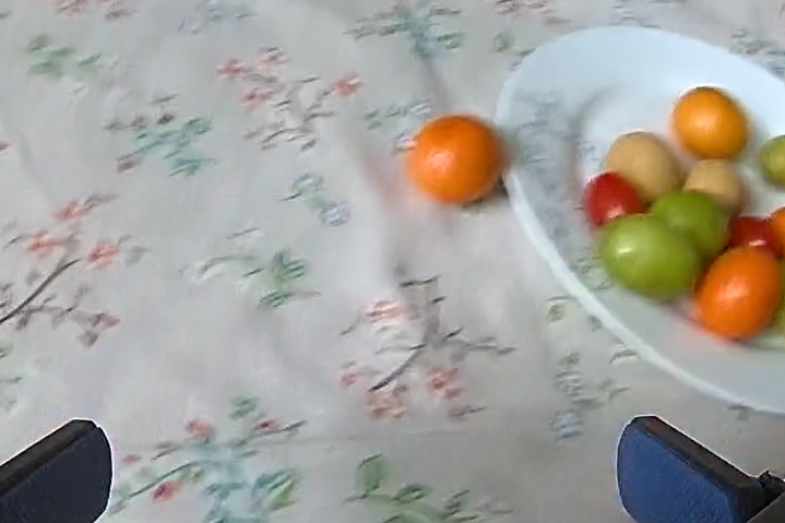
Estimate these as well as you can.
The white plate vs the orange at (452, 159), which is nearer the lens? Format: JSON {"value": "orange"}
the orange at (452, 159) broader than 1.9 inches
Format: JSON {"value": false}
